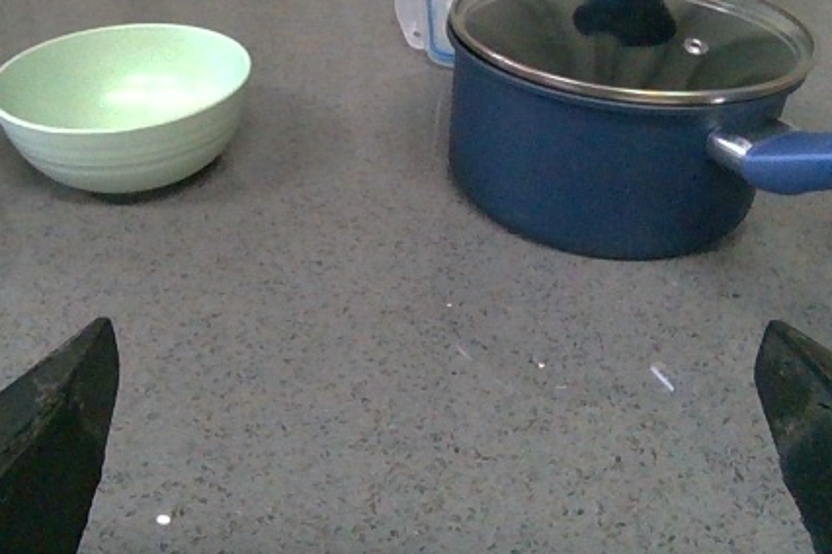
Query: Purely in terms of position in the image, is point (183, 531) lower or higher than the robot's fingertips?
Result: lower
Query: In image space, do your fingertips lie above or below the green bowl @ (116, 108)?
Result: below
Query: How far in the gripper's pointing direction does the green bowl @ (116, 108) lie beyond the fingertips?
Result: 34.2 centimeters
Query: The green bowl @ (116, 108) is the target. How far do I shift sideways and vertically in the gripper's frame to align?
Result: left 15.3 centimeters, then down 13.3 centimeters
